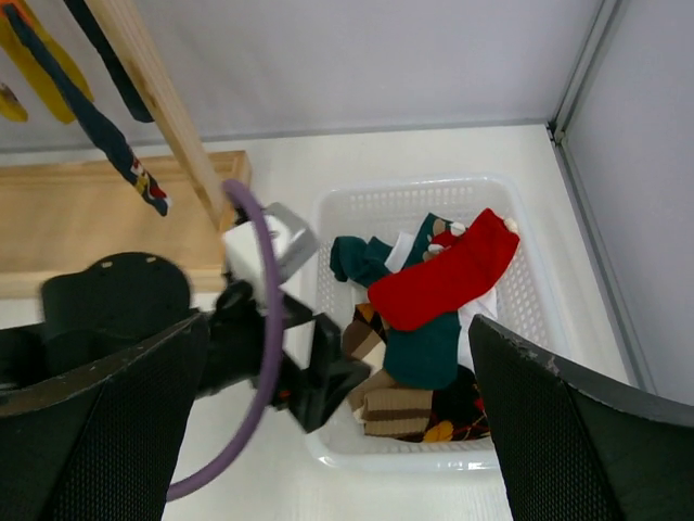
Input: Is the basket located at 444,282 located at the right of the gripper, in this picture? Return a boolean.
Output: True
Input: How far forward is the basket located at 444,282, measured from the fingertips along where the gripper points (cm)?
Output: Close to 24.7 centimeters.
